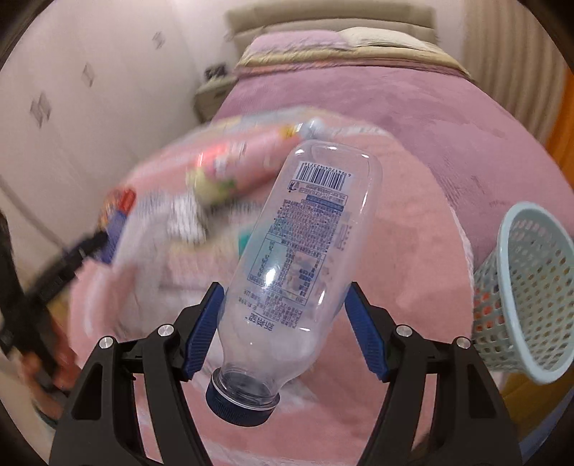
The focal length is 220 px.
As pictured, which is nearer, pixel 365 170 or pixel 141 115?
pixel 365 170

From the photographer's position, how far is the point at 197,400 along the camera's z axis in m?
0.148

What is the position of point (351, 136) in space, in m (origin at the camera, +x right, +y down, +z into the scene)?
(0.090, -0.137, 0.281)

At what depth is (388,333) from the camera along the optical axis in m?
0.073

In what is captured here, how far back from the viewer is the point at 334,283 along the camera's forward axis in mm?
105

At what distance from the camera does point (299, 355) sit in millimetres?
99

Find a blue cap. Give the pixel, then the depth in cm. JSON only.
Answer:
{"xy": [236, 408], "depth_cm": 8.0}

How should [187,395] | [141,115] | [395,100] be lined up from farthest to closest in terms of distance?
1. [141,115]
2. [395,100]
3. [187,395]

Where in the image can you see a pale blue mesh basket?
[527, 287]

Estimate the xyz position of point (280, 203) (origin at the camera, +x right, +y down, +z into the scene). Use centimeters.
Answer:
(-0.3, -1.6, 12.2)

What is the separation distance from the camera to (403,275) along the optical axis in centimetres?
17.5

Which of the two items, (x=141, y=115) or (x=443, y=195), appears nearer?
(x=443, y=195)

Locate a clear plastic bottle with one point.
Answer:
[305,251]

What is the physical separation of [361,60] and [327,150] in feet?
4.827

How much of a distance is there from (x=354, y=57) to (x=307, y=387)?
1589mm

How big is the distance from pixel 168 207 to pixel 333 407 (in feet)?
1.013

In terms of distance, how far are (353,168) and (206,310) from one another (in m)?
0.107

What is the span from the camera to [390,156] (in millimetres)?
249

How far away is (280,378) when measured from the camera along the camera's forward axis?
97 mm

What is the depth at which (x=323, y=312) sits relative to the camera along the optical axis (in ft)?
0.338
